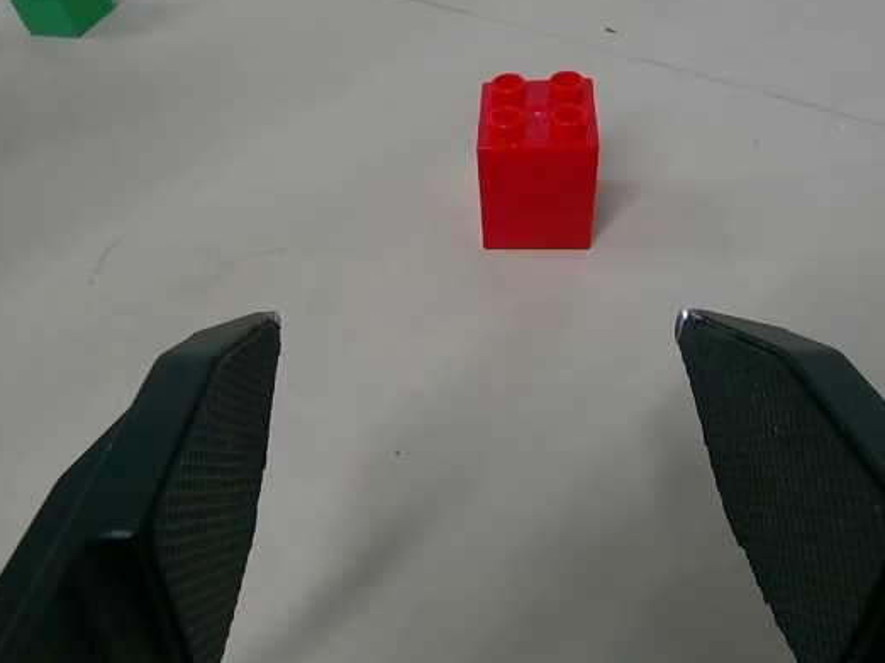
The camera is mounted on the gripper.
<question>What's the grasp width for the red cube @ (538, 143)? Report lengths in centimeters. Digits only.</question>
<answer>2.9</answer>
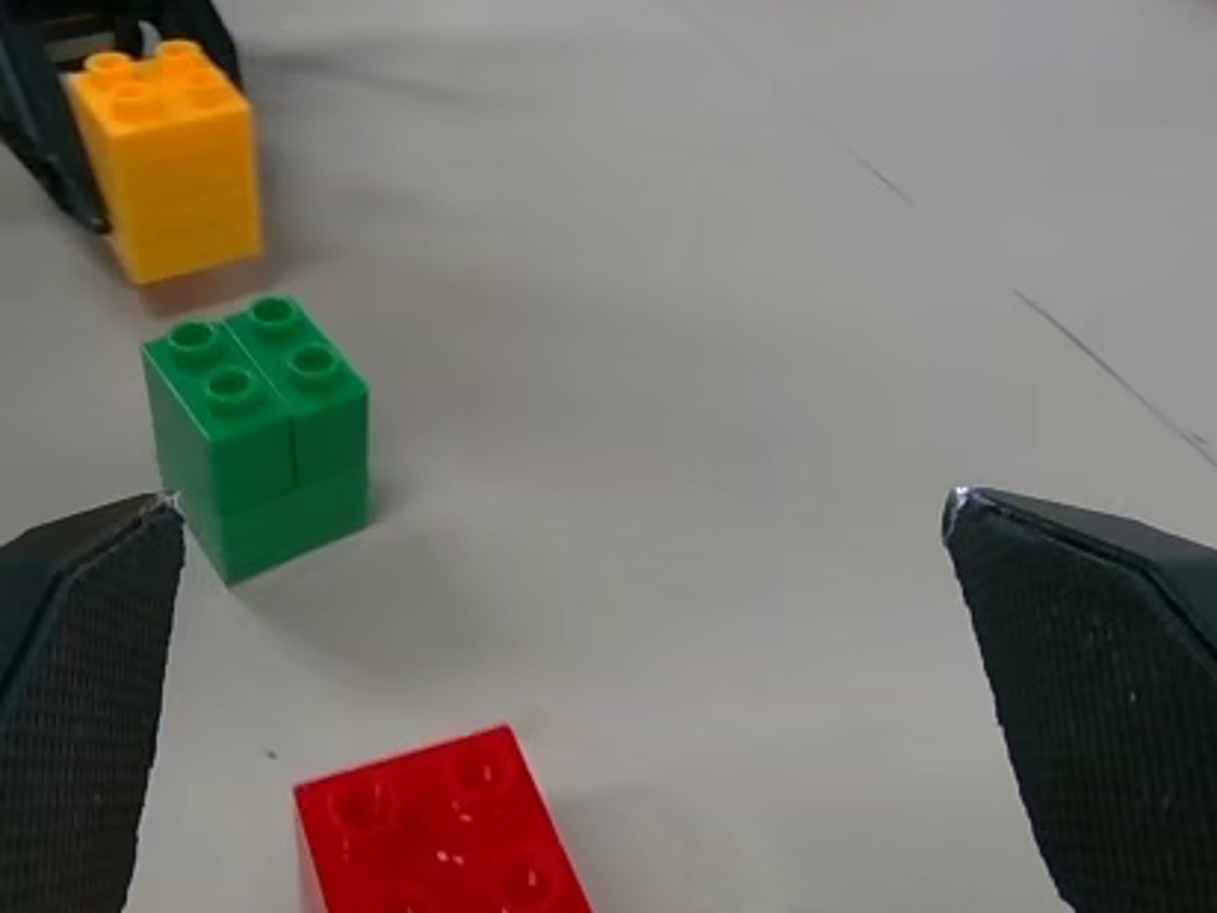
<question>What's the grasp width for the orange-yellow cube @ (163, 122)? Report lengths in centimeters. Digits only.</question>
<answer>3.5</answer>
